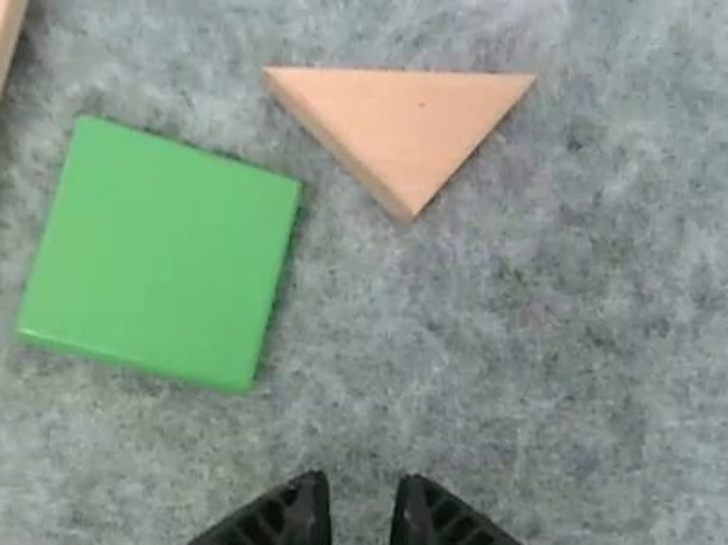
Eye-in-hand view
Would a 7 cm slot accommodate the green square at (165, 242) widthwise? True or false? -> true
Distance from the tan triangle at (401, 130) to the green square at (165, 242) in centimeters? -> roughly 4.2 cm
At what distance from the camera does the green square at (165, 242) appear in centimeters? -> roughly 12.1 cm
